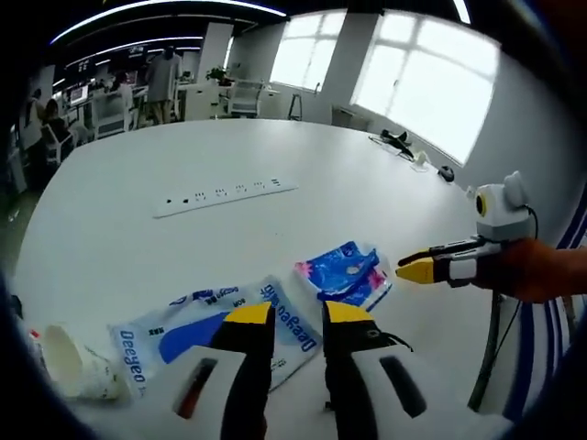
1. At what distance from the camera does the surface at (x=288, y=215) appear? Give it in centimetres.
34.3
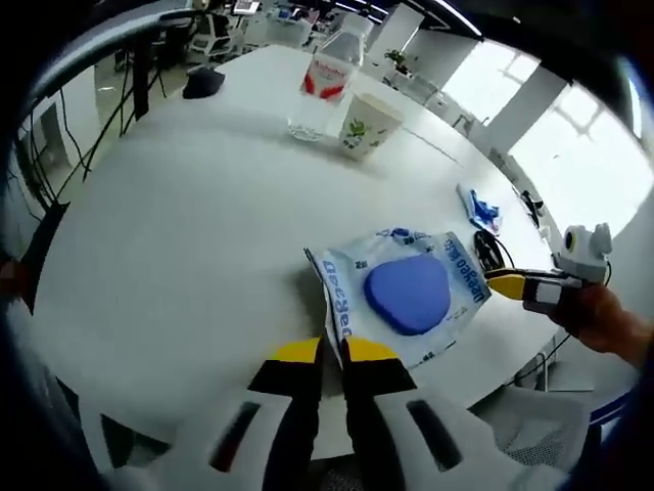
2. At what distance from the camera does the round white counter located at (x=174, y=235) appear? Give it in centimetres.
13.1
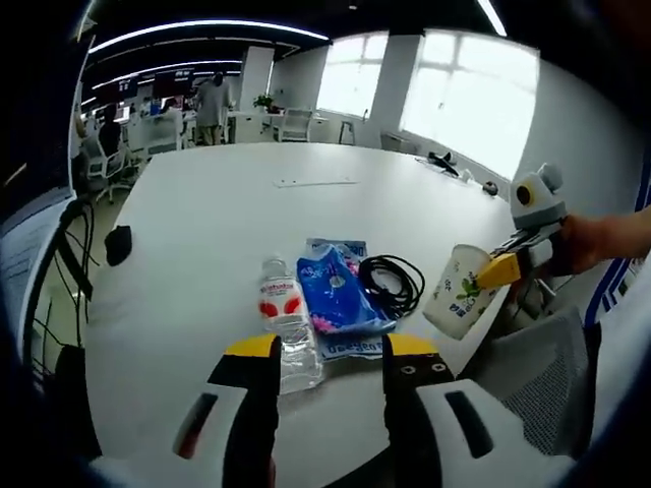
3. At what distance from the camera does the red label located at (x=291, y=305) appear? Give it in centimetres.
20.4
